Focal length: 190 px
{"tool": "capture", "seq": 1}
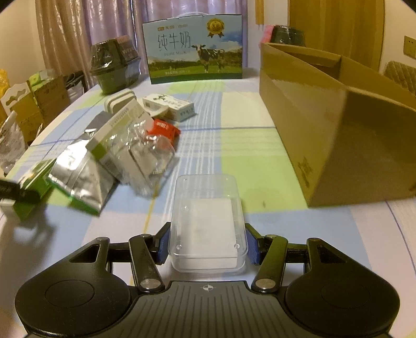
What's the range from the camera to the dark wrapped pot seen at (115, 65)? 45.8 cm
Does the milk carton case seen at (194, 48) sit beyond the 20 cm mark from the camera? yes
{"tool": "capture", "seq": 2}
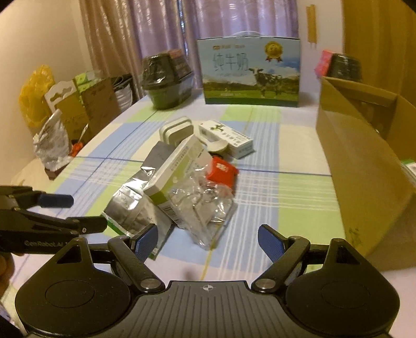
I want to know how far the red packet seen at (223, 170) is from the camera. 28.0 cm
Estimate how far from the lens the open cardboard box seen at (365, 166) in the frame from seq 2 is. 15.9 cm
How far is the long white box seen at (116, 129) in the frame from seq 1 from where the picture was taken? 21.8 cm
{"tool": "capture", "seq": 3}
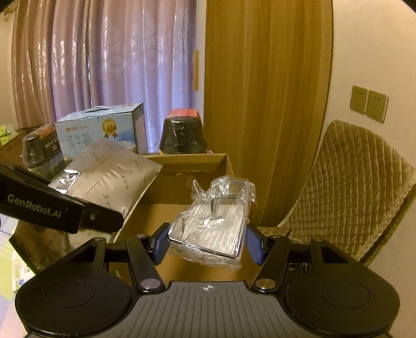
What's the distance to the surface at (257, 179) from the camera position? 82.3 cm
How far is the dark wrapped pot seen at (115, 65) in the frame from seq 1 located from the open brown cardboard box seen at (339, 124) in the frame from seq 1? 56.1 cm
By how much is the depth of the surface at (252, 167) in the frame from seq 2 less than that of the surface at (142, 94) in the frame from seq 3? 101.0 cm
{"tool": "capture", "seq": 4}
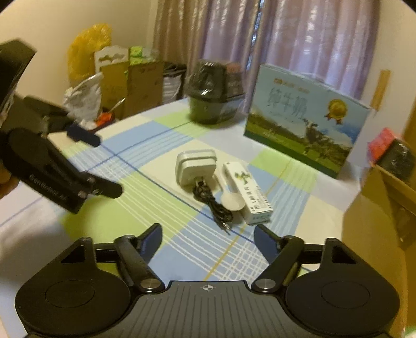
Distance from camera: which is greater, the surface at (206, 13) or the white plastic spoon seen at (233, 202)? the surface at (206, 13)
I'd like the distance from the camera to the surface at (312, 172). 42.5 cm
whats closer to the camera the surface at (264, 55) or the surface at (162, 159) the surface at (162, 159)
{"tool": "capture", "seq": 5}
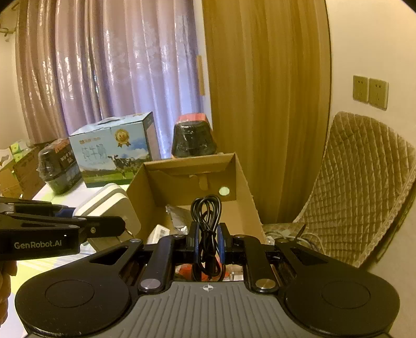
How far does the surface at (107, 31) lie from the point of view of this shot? 109.5 cm
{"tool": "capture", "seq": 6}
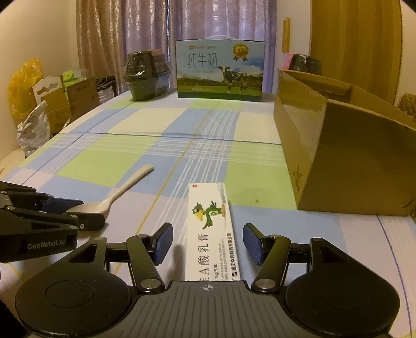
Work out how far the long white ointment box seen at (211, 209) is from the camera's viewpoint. 15.8 cm
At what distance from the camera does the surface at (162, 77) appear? 61.6 cm
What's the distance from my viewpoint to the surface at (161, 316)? 4.1 cm
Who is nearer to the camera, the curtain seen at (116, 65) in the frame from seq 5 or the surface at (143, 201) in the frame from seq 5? the surface at (143, 201) in the frame from seq 5
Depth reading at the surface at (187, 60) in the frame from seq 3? 124.3 cm
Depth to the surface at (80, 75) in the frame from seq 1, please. 122.4 cm
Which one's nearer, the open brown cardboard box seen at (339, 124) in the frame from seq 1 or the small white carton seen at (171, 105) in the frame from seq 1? the open brown cardboard box
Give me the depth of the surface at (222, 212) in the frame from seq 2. 23.1 cm
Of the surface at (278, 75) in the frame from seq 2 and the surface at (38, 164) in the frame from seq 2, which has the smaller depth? the surface at (278, 75) in the frame from seq 2
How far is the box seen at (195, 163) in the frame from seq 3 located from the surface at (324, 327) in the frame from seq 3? 38.3 cm
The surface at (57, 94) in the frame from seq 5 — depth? 124.1 cm
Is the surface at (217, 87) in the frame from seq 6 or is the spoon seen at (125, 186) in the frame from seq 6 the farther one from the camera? the surface at (217, 87) in the frame from seq 6
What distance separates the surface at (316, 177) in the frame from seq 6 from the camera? 18.1 cm
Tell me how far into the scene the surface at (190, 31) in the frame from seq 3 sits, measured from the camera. 113.7 cm
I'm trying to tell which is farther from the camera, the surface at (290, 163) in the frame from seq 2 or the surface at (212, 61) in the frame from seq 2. the surface at (212, 61) in the frame from seq 2
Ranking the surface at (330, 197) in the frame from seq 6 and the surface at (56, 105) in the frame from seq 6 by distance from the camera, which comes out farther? the surface at (56, 105) in the frame from seq 6
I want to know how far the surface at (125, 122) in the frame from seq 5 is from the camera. 51.6 cm
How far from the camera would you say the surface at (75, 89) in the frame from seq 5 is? 126.7 cm
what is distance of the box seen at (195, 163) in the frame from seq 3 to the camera 40.7 cm
